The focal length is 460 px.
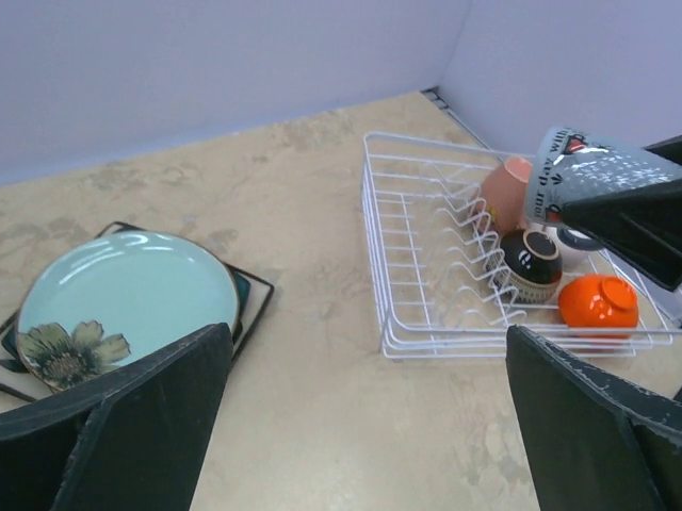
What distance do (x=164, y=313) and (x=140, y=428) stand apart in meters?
0.425

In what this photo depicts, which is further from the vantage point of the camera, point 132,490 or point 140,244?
point 140,244

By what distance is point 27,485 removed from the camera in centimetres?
6.9

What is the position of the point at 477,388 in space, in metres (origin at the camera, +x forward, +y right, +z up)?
(0.546, 0.168, -0.162)

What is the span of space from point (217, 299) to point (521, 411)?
1.402 ft

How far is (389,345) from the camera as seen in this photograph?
1.821 feet

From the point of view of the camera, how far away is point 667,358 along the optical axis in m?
0.627

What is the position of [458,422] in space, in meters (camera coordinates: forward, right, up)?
(0.515, 0.136, -0.192)

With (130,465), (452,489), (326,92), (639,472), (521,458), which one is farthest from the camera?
(326,92)

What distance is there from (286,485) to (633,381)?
48.0 centimetres

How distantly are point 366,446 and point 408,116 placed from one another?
0.620 m

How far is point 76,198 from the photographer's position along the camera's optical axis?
0.614m

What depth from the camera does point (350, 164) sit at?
0.755m

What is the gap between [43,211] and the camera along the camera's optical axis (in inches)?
23.32

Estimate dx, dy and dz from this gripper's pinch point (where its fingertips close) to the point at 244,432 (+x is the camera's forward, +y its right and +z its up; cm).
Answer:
(32.4, -10.4, -15.3)

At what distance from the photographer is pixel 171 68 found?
627 millimetres

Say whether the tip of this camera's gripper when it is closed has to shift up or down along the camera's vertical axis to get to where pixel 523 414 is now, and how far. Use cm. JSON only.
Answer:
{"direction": "down", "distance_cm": 1.9}

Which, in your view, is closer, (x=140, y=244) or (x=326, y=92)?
(x=140, y=244)

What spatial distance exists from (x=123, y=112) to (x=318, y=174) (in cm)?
27.4

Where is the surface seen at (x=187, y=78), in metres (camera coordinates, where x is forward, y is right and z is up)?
(0.650, -0.208, 0.242)

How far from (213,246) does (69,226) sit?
0.167 m

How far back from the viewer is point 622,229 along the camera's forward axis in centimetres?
25.9

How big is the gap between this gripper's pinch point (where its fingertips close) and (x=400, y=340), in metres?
0.435

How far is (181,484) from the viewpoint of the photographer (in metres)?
0.116

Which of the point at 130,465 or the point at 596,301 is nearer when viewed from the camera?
the point at 130,465

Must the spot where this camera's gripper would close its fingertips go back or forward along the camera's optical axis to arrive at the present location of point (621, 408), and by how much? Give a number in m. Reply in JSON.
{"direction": "back", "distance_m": 0.073}

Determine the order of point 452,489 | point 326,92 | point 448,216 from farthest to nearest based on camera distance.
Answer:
point 326,92, point 448,216, point 452,489
